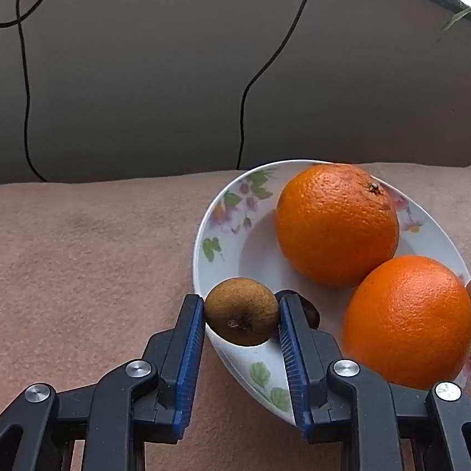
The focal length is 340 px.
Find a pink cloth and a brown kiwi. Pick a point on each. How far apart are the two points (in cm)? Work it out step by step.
Pink cloth: pixel (1, 292), depth: about 14.6 cm
Brown kiwi: pixel (242, 310), depth: about 10.9 cm
Gap in the image plane: about 13.0 cm
Depth gap = 14.6 - 10.9 = 3.7 cm
Distance = sqrt(gap in the image plane^2 + depth gap^2) = sqrt(13.0^2 + 3.7^2) = 13.5 cm
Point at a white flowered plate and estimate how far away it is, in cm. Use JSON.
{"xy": [224, 237], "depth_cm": 17.6}
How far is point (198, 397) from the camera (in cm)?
14.1
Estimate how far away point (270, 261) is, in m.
0.193
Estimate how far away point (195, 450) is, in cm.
12.4
